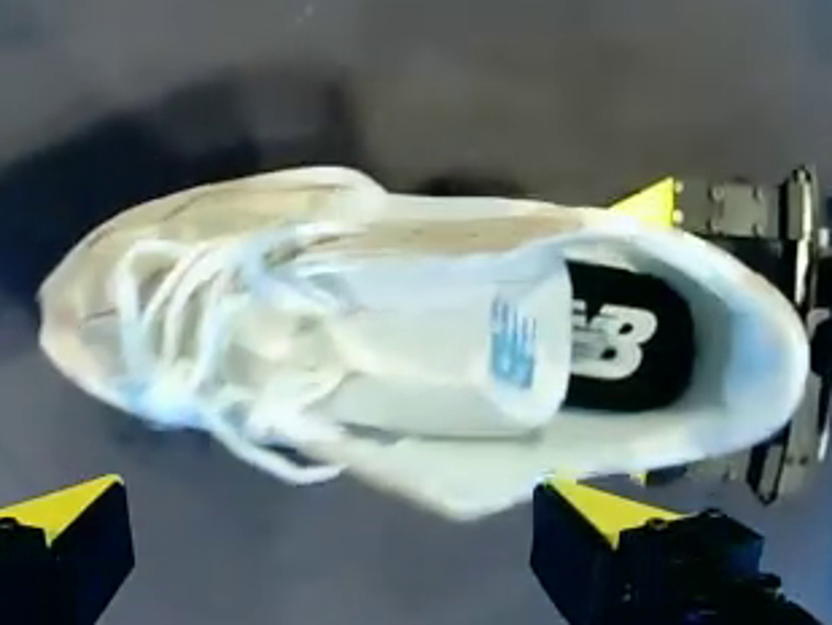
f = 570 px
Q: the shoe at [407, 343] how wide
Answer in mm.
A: 91
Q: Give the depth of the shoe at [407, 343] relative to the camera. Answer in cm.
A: 16.4
